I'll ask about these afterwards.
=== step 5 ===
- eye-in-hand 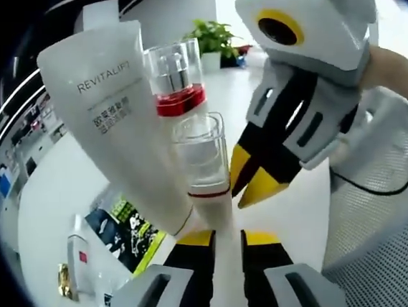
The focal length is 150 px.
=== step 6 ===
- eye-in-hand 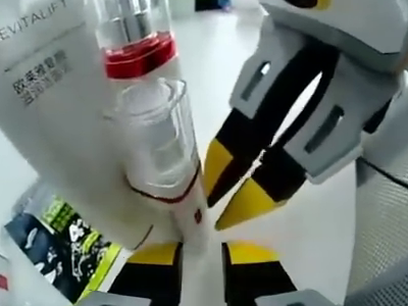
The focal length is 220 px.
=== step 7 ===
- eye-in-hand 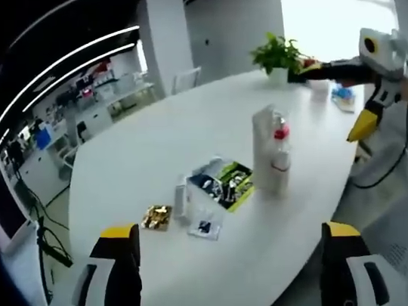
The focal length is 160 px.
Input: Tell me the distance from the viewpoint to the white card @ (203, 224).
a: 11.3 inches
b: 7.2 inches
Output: a
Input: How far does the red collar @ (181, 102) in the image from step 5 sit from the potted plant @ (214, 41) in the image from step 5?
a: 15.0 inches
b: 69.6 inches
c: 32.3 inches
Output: c
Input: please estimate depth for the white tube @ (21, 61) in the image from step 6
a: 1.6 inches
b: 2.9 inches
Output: a
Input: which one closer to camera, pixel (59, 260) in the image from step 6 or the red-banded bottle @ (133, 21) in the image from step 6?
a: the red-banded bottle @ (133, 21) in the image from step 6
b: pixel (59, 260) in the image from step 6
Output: a
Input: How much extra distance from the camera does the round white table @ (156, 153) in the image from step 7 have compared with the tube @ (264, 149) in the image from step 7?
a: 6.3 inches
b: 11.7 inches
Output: b
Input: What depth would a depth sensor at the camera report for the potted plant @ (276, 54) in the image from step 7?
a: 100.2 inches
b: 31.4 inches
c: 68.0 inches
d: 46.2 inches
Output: b
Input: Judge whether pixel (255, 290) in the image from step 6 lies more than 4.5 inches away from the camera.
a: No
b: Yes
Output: a
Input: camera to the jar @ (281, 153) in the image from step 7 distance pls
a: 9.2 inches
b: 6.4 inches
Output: a
